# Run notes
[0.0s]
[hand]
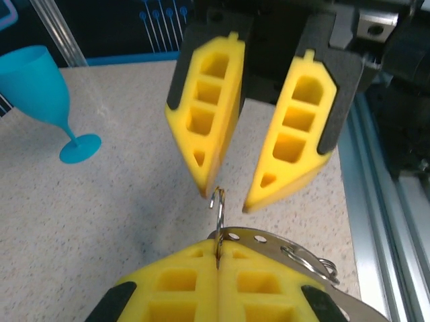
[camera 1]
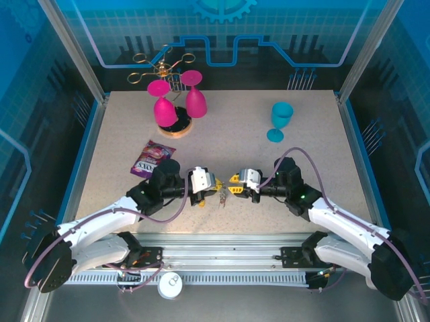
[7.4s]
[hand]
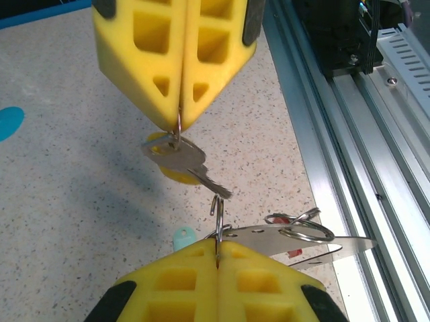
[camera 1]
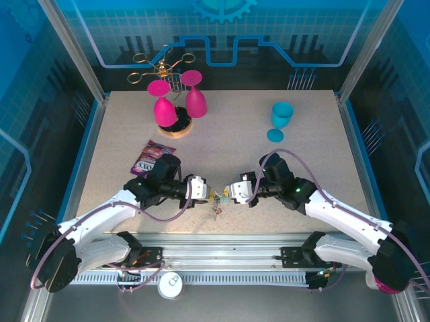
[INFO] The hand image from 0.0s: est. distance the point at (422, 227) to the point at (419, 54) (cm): 18.2
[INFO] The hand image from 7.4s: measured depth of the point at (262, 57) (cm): 36.5
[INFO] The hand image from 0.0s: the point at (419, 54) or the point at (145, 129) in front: point at (419, 54)
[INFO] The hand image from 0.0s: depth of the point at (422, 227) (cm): 27.0
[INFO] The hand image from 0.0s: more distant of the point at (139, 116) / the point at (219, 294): point at (139, 116)
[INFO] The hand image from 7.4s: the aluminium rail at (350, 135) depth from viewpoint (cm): 27.8
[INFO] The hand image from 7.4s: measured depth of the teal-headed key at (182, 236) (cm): 25.3
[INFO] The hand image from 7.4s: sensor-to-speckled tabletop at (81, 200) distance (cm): 29.9
